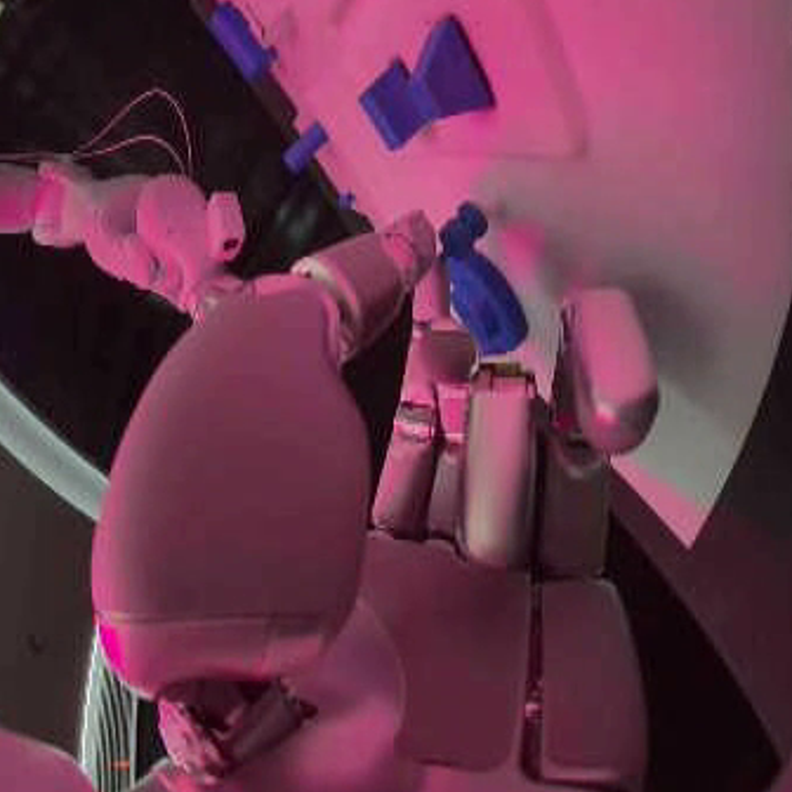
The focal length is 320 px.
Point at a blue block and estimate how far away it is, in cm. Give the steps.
Location: (449, 78)
Edge pixels: (427, 38), (458, 112)
Size in the image = √((458 − 427)² + (112 − 38)²) = 80 px
Real size ≈ 1.7 cm
Depth = focal length × real size / size in the image = 320 × 1.7 / 80 = 6.8 cm
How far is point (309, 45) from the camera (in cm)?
15.9
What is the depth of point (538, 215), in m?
0.10
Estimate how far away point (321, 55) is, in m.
0.15
